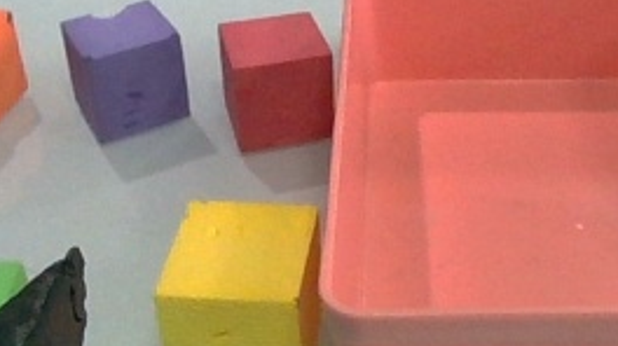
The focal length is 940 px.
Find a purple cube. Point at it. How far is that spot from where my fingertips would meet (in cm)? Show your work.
Where the fingertips would meet: pixel (431, 271), depth ~ 10.0 cm
Purple cube: pixel (125, 57), depth ~ 55.7 cm
Forward = object depth - fingertip depth = 55.7 - 10.0 = 45.7 cm
Right of the fingertips ~ -14.7 cm
Down from the fingertips ~ -2.6 cm
Distance = sqrt(forward**2 + right**2 + down**2) = sqrt(45.7**2 + (-14.7)**2 + (-2.6)**2) = 48.1 cm
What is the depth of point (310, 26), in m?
0.577
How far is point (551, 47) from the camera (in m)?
0.620
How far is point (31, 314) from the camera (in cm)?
8.7
